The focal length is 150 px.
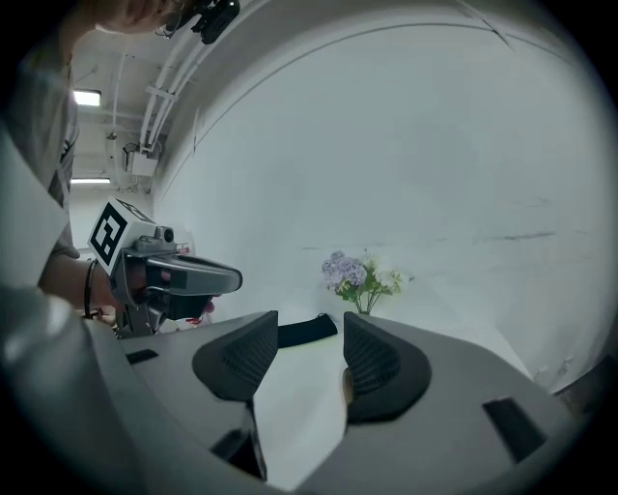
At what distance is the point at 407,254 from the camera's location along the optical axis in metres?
0.398

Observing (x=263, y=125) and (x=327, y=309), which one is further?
(x=263, y=125)

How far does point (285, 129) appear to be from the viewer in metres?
0.557

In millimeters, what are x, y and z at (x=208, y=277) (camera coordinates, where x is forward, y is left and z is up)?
(131, 105, -35)

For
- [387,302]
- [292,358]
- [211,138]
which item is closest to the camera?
[387,302]

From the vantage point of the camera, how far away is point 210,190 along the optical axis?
2.985 ft

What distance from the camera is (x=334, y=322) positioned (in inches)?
20.79

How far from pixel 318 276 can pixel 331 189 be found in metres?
0.327

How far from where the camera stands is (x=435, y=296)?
358 millimetres

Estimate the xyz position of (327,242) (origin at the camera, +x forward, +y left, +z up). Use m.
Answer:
(0.524, -0.064, 0.008)

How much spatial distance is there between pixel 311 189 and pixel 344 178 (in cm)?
13.0

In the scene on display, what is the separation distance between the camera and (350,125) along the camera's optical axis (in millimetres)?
432

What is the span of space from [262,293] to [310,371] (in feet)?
1.482

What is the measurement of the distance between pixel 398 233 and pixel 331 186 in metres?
0.275

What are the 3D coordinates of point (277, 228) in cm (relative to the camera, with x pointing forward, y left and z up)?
(62.7, 14.3, 6.9)

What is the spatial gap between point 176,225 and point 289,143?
53.53 inches

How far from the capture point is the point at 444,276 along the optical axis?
0.344 m

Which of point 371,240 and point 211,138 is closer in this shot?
point 371,240

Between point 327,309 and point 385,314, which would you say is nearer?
point 385,314

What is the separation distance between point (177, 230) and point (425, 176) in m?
1.702

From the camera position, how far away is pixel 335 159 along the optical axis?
47.7 cm

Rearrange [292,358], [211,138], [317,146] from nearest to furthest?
1. [317,146]
2. [292,358]
3. [211,138]

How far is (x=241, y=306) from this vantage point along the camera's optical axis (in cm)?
82.6
